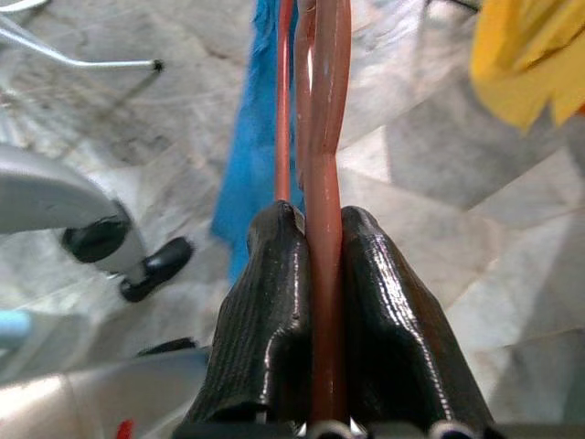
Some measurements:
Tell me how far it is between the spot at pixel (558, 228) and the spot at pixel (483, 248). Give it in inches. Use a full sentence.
The real-world distance between the spot at pixel (558, 228) and the spot at pixel (483, 248) is approximately 7.4 inches.
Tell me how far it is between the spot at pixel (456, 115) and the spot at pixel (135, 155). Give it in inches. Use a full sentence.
The real-world distance between the spot at pixel (456, 115) and the spot at pixel (135, 155) is approximately 32.3 inches.
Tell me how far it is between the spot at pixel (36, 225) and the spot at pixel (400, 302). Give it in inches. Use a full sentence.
The real-world distance between the spot at pixel (36, 225) and the spot at pixel (400, 302) is approximately 18.0 inches.
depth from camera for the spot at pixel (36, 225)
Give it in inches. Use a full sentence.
Looking through the camera, the spot at pixel (36, 225) is about 16.0 inches away.
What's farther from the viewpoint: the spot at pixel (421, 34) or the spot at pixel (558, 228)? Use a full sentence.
Out of the spot at pixel (421, 34) and the spot at pixel (558, 228), the one further from the camera is the spot at pixel (421, 34).
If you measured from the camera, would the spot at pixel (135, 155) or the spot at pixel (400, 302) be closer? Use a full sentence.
From the camera's viewpoint, the closer of the spot at pixel (135, 155) and the spot at pixel (400, 302) is the spot at pixel (400, 302).
